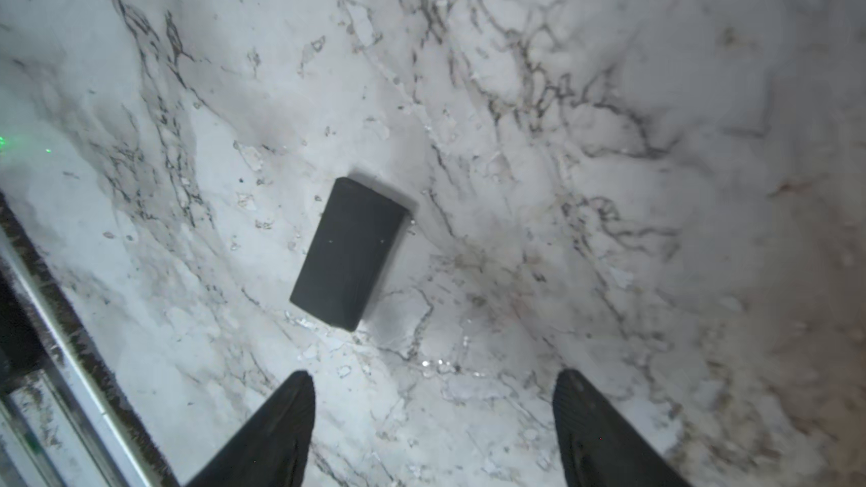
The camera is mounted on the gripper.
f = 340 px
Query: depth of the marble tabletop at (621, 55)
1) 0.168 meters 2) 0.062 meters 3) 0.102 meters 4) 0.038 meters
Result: 3
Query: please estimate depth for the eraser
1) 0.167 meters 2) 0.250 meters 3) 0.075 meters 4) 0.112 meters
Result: 4
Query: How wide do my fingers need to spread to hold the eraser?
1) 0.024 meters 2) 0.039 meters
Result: 1
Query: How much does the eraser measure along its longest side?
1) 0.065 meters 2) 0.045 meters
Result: 2
